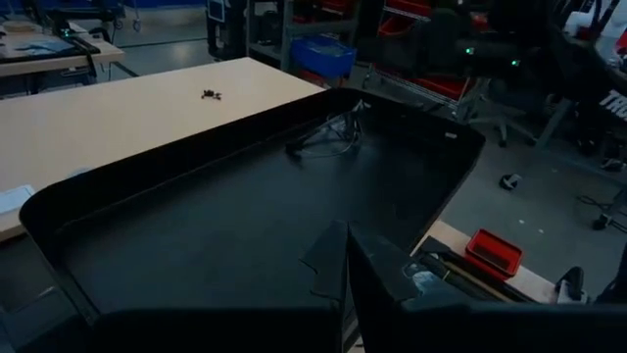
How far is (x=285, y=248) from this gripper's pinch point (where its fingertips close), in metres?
0.161

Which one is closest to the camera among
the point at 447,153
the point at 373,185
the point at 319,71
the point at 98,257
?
the point at 98,257

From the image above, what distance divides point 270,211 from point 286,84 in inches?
58.43

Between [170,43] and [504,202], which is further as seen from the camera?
[170,43]

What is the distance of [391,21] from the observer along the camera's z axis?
3536 mm

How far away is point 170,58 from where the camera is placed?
366.1cm

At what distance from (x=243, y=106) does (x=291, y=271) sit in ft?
4.099

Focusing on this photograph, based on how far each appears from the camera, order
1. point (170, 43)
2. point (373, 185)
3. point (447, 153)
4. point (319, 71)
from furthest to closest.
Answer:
1. point (170, 43)
2. point (319, 71)
3. point (447, 153)
4. point (373, 185)

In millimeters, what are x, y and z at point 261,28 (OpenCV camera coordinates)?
(-605, -1665, 3486)

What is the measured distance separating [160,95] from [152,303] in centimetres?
137.7

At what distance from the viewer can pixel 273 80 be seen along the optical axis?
5.572 feet

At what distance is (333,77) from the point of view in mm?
3354

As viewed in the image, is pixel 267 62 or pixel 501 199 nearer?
pixel 501 199

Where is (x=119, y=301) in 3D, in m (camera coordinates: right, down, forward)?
(-0.128, 0.079, 0.204)

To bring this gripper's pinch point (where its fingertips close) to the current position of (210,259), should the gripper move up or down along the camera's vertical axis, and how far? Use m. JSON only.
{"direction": "down", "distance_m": 0.042}

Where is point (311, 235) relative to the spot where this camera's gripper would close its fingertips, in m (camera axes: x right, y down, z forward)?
(-0.014, 0.030, 0.167)

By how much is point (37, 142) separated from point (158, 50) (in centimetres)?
338.1

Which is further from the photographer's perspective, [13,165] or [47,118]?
[47,118]

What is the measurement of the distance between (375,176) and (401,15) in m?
3.681

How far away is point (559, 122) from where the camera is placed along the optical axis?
8.146 ft

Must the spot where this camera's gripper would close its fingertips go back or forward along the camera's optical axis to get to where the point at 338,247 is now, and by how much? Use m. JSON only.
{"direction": "back", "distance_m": 0.028}

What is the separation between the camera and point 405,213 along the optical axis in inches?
11.80

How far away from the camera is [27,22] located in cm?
199.2

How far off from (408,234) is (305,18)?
3738 mm

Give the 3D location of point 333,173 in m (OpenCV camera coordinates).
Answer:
(0.020, -0.007, 0.353)

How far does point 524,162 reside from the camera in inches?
114.09

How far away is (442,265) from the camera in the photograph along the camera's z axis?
0.724 metres
